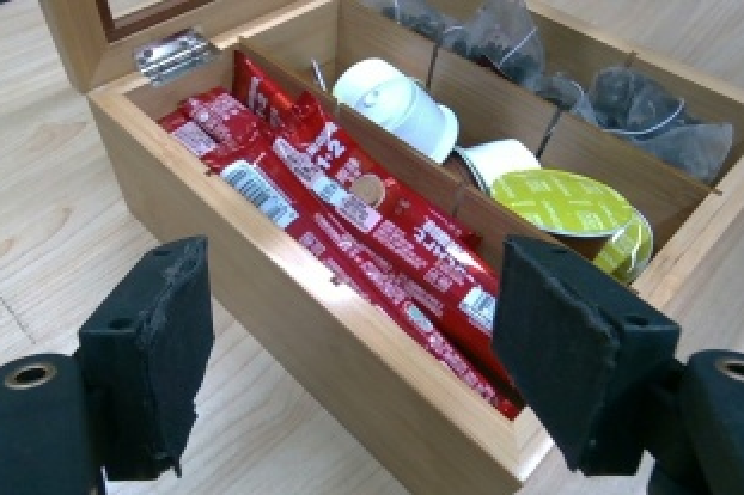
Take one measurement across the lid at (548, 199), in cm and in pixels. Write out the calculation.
Real span ≈ 5.2 cm
Edge pixels: (491, 185), (628, 220)
Span in the image = √((628 - 491)² + (220 - 185)²) = 141 px
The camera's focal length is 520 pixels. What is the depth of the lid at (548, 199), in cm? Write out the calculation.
Depth = focal length × real span / span in the image = 520 × 5.2 / 141 = 19.2 cm
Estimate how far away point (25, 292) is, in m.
0.25
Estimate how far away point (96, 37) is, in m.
0.23
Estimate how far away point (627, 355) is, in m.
0.07
